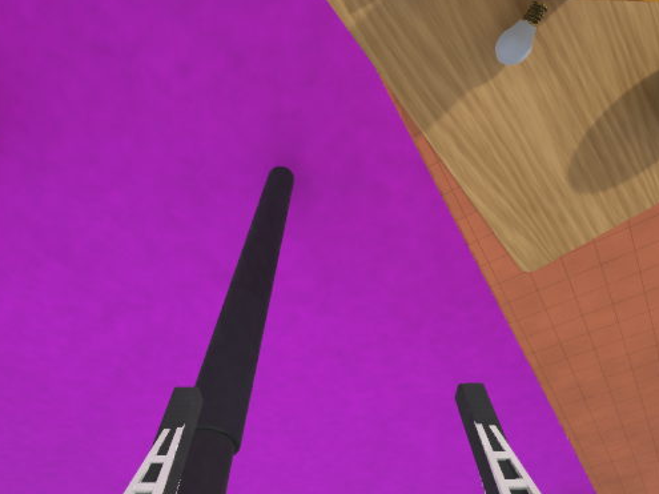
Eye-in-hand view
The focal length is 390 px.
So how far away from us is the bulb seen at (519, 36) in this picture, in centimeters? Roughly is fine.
Roughly 26 cm from the viewpoint.
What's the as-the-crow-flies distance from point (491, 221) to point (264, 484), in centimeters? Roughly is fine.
That's roughly 271 cm.
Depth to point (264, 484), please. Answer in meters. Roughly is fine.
That's 2.48 m.
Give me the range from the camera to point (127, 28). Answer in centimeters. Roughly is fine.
Point (127, 28) sits about 111 cm away.
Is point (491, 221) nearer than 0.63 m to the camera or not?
yes
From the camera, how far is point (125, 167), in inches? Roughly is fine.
52 in, roughly.
